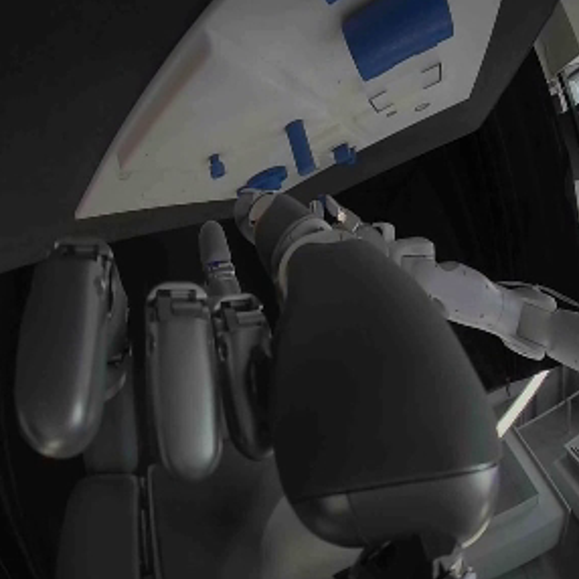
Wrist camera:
The distance from the camera to the surface at x=359, y=31 comes out to 11.9 centimetres.
The camera is separated from the surface at x=488, y=86 by 31.1 centimetres.
Relative to the camera, the surface at x=438, y=154 sits at a depth of 126.5 centimetres.
Comparing the surface at x=296, y=92 with the surface at x=359, y=110, the object at greater depth is the surface at x=359, y=110.
